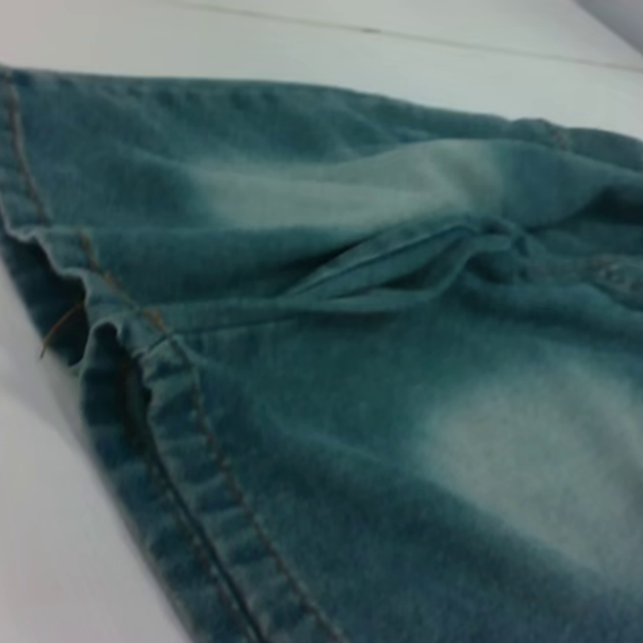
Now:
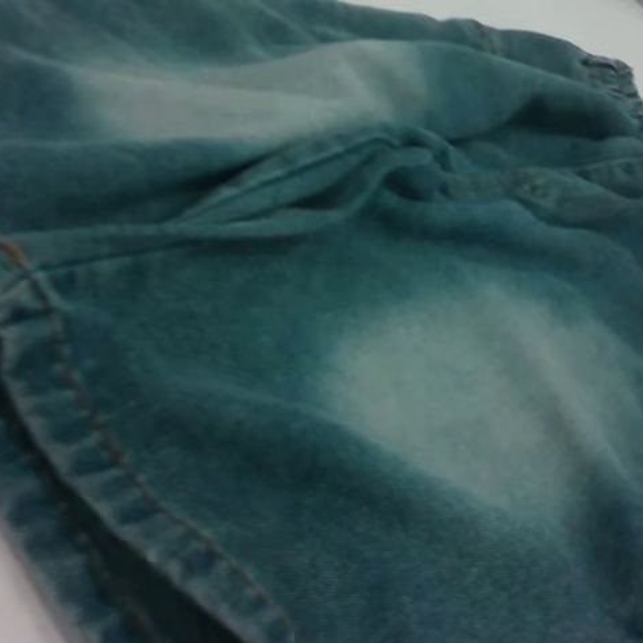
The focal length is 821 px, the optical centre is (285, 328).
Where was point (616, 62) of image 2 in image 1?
out of view
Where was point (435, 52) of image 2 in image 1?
[509, 149]
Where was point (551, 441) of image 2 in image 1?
[638, 510]
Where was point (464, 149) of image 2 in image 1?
[540, 237]
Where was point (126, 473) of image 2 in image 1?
[245, 512]
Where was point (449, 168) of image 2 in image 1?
[527, 254]
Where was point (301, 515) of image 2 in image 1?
[405, 565]
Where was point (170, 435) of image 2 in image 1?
[285, 486]
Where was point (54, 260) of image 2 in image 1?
[186, 327]
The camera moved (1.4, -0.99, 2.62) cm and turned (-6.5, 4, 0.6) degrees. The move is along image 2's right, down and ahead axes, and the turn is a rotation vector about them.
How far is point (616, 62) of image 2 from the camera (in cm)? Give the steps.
Match in image 1: out of view, so can't triangulate
Estimated depth ≈ 54.3 cm
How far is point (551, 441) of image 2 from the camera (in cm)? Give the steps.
Match in image 1: (638, 510)
Lens distortion: small
Corrected for the turn = (638, 510) rotated by (6.5, -4, -0.6) degrees = (568, 408)
Shift in y = 408 - 441 = -33 px
Pixels from centre = 408 - 328 = 80 px
Depth = (focal length × move down - pixels from centre × move ahead) / shift = (821 × (-0.99) - 80 × 2.62) / (-33) = (-812.79 - 209.6) / (-33) = -1022.39 / (-33) = 31.0 cm
